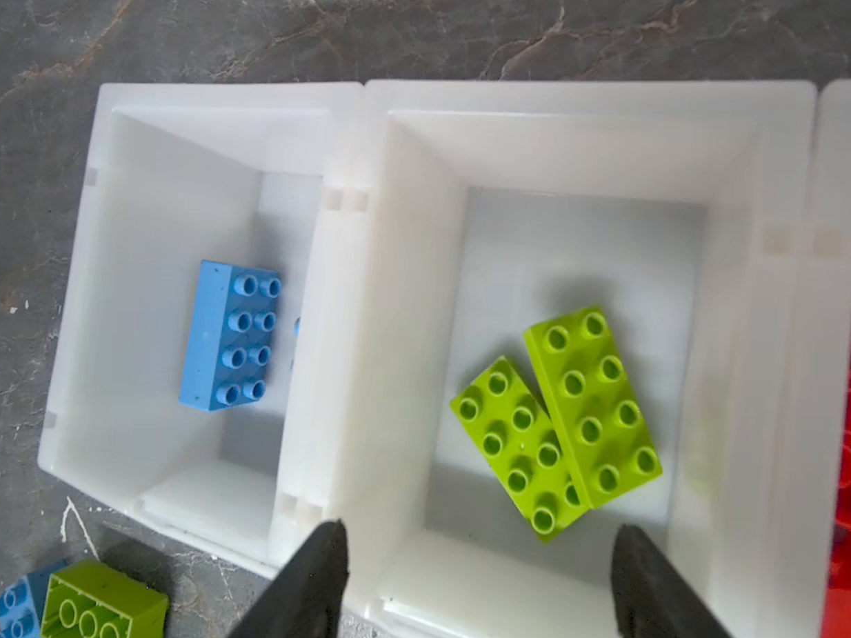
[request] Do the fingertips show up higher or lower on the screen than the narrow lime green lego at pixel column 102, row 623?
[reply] Higher
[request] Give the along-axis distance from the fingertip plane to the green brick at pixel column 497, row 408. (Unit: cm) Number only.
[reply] 8.2
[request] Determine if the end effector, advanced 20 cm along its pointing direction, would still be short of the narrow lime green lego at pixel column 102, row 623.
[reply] No
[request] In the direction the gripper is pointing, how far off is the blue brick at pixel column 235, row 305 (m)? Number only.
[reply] 0.125
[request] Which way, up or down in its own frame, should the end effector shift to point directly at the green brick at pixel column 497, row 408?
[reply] down
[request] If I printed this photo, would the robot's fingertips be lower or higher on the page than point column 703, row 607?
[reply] Higher
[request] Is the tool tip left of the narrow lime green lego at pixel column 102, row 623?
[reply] No
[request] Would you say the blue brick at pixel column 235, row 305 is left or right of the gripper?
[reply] left
